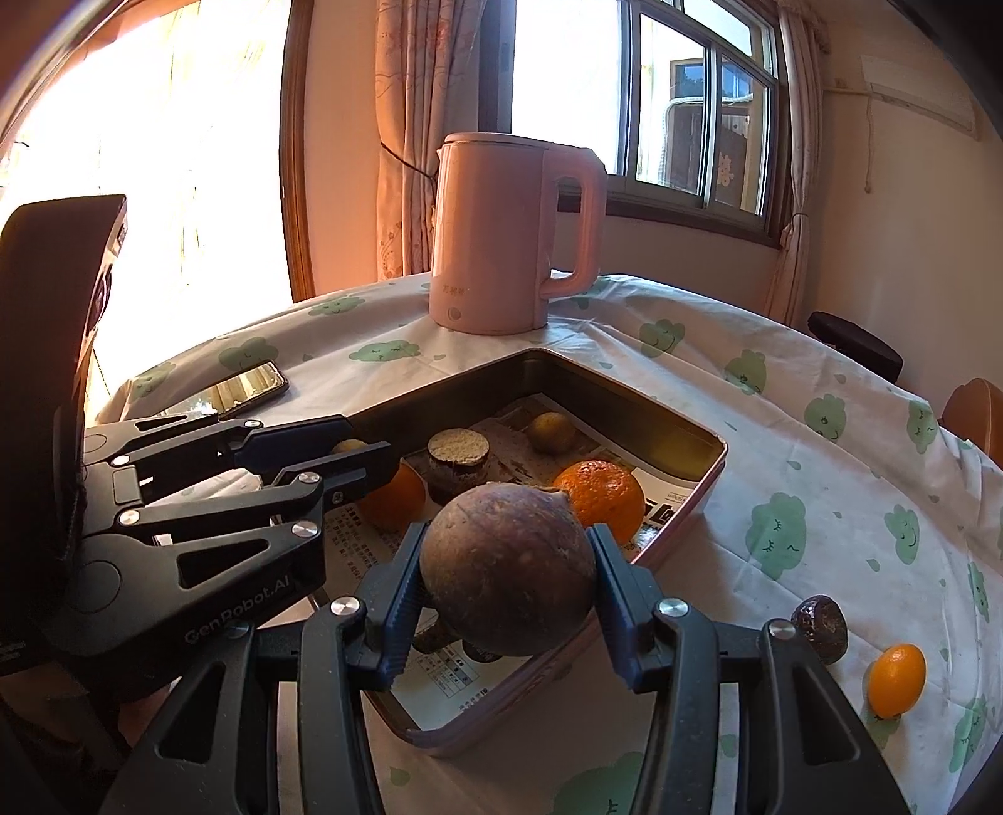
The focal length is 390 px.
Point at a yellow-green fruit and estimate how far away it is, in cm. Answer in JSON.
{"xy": [550, 432], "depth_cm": 22.7}
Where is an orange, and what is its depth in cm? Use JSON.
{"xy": [395, 496], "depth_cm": 17.3}
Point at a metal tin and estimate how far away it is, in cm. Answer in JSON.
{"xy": [706, 483], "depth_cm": 15.8}
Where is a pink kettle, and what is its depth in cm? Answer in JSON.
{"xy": [511, 232], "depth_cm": 34.6}
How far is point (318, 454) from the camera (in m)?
0.156
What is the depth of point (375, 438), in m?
0.208
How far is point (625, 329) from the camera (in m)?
0.385
